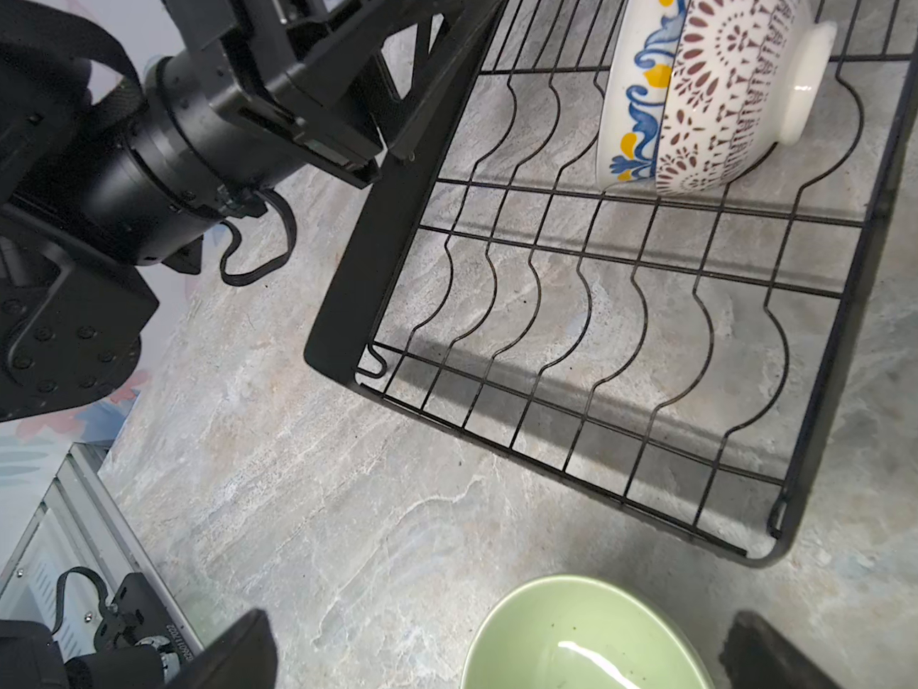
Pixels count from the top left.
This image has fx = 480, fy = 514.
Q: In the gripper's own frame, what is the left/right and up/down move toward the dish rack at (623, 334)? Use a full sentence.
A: In the gripper's frame, pointing the fingers straight at the dish rack at (623, 334) calls for a shift of 2.7 in right and 1.1 in down.
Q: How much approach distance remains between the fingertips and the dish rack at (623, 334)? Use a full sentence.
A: Ignoring sideways offset, the dish rack is ahead of the fingertips along the gripper's pointing direction by 8.2 in.
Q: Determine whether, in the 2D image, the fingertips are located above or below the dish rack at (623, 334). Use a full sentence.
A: The fingertips appear below the dish rack at (623, 334) in the 2D image.
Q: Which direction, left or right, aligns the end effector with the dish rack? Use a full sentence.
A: To line up with the dish rack, the gripper must shift right.
